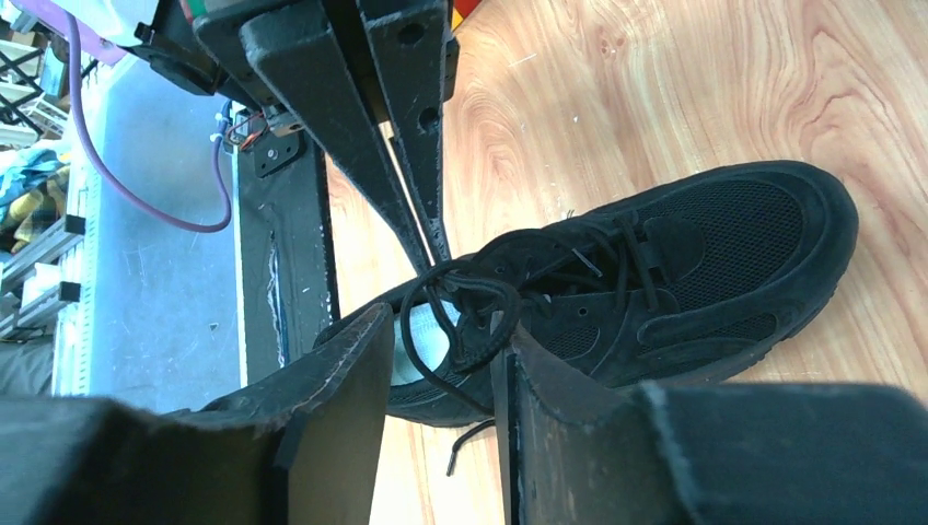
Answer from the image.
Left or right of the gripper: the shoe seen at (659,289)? right
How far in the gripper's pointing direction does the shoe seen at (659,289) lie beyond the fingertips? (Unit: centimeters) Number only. 4.0
